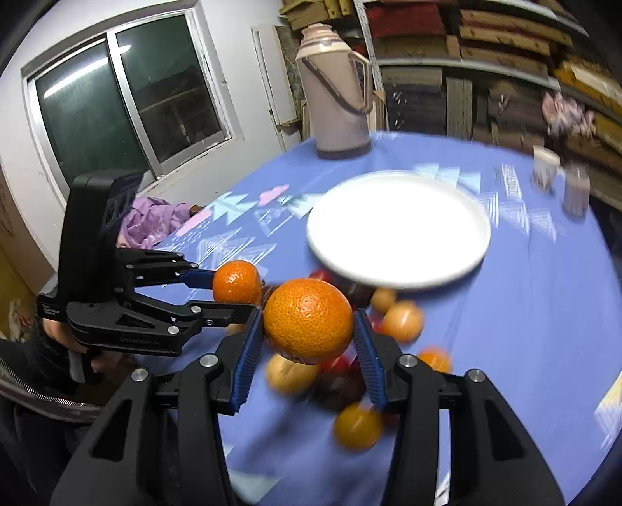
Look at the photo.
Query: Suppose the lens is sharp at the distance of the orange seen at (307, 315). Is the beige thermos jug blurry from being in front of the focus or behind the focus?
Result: behind the focus
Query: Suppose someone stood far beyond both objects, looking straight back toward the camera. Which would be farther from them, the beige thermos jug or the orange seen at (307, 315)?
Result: the orange
